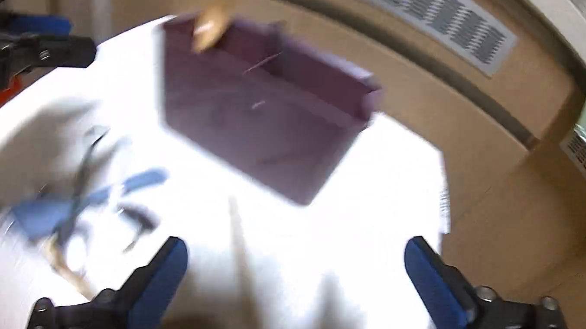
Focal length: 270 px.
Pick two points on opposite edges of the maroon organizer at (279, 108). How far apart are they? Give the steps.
Actual size: about 12.8 cm
Opposite edges: (218, 156), (287, 36)
Size in pixels = sqrt((287 - 218)^2 + (156 - 36)^2) = 138 px
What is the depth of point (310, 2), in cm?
35.7
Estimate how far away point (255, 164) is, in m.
0.23
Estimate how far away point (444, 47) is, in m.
0.31
